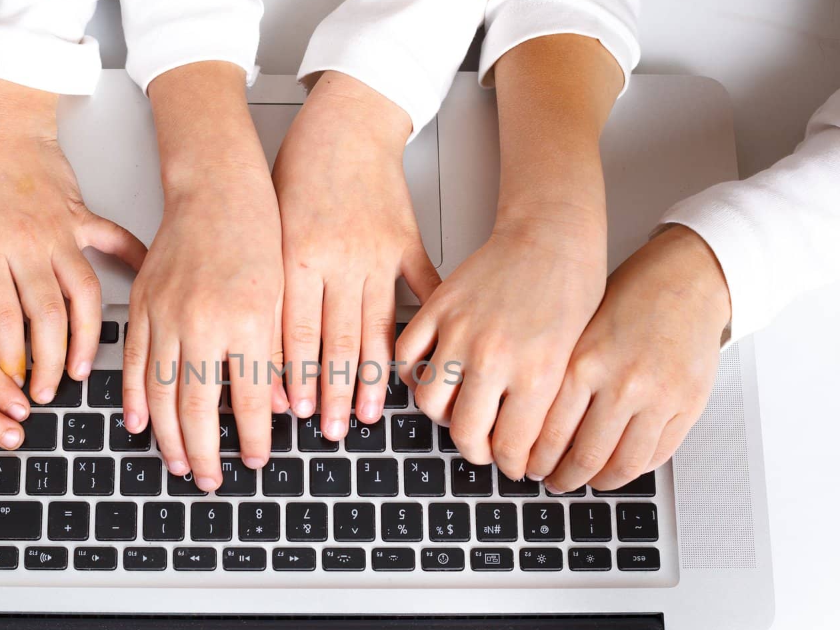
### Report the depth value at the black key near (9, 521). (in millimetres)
402 millimetres

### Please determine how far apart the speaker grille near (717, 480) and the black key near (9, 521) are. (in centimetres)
28.5 centimetres

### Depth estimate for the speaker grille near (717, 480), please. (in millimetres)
407 millimetres

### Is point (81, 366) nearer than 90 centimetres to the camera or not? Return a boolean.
True

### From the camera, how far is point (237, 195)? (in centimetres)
41.5 centimetres

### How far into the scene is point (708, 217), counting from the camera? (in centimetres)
40.4 centimetres

